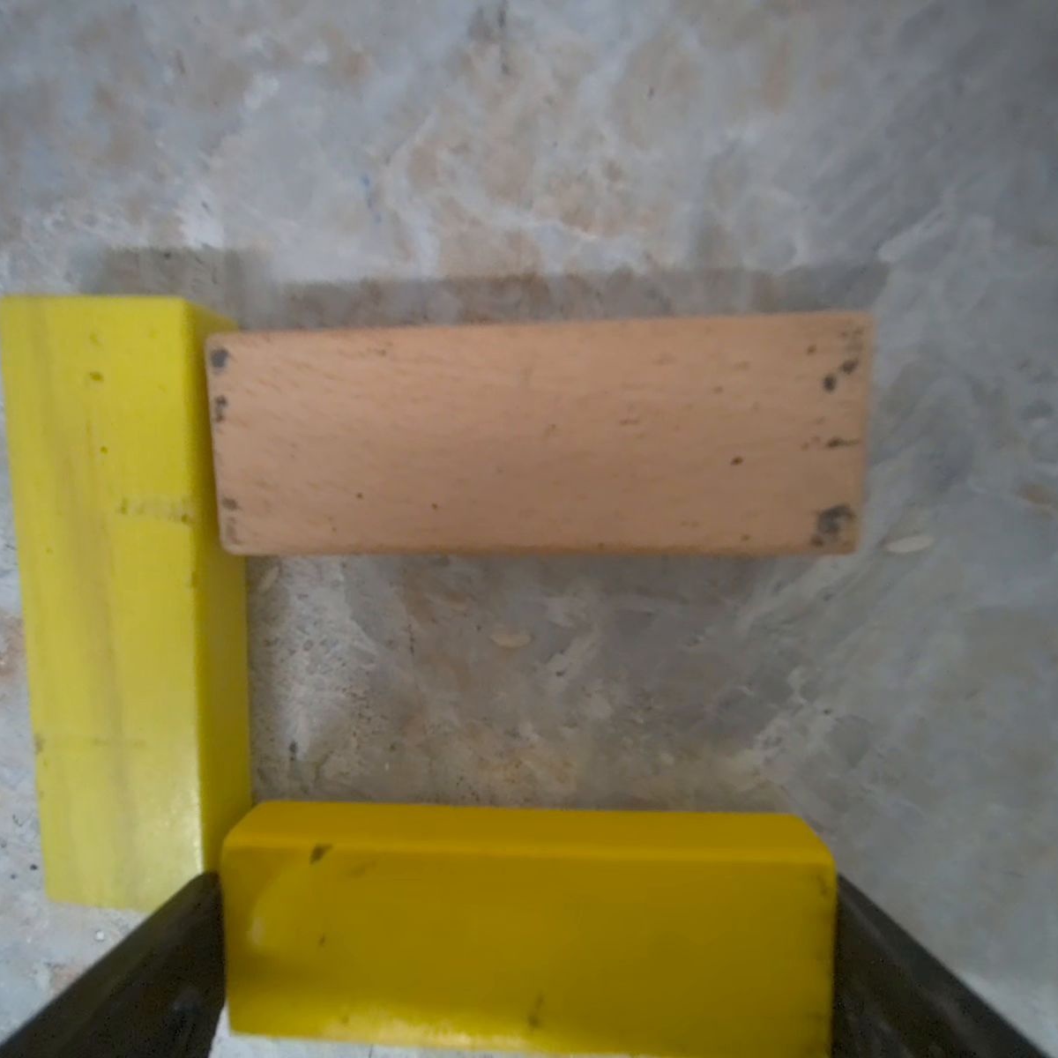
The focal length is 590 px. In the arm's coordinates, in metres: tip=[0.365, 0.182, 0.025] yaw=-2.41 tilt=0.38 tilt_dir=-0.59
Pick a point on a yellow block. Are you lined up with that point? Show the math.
Yellow block: pixel (420, 927)
Where the gripper would land: (512, 900)
Error right in the image ≈ -0.013 m
Error up in the image ≈ 0.001 m
Image right, in the arm's axes = (cos(yaw), sin(yaw)) = (cos(-2.41), sin(-2.41)) = (-0.744, -0.668)
Image up, in the arm's axes = (-sin(yaw), cos(yaw)) = (0.668, -0.744)
Move = error right * image right + error up * image up = -0.013 * (-0.744, -0.668) + 0.001 * (0.668, -0.744) = (0.010, 0.008) m
New position = tip + move = (0.365, 0.182) + (0.010, 0.008) = (0.375, 0.190) m
Length of the move = sqrt(0.010^2 + 0.008^2) = 0.013 m
Lined up (within 0.02 m)? 0.013 < 0.02, so yes
